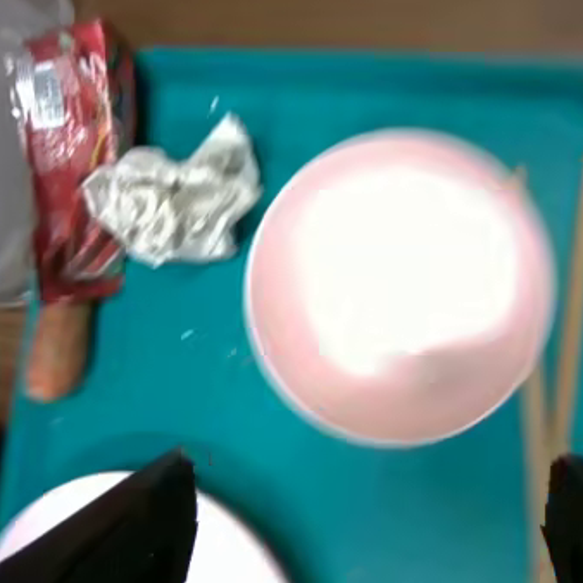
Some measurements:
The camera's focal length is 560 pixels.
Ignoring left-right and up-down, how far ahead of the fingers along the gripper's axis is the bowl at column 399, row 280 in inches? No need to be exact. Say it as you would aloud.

Six inches

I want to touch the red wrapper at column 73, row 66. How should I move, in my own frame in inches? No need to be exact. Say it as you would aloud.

Six inches to the left, then two inches up, then eight inches forward

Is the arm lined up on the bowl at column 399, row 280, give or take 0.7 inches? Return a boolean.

False

